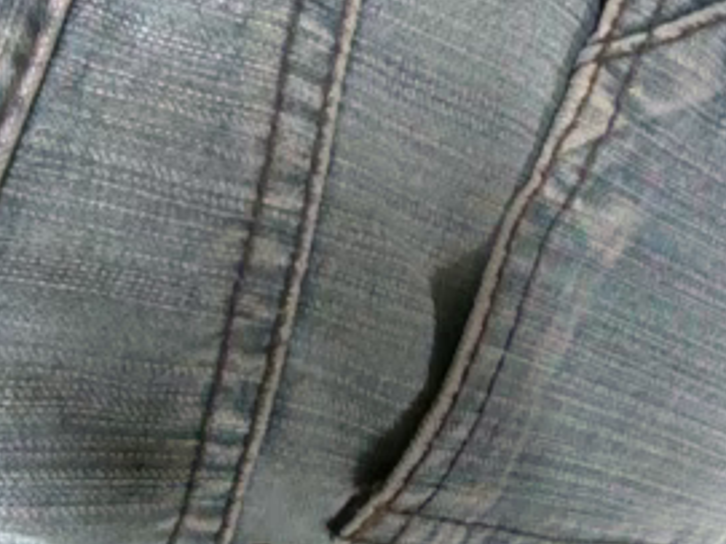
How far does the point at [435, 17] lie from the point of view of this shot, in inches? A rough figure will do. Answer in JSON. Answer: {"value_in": 5}
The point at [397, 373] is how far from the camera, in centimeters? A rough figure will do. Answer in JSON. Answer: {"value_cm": 13}
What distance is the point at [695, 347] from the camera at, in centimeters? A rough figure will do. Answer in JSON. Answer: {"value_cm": 16}
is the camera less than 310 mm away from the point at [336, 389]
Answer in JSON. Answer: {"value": true}
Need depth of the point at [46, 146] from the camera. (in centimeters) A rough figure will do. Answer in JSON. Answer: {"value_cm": 10}
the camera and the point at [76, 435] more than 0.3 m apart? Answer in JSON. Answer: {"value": false}
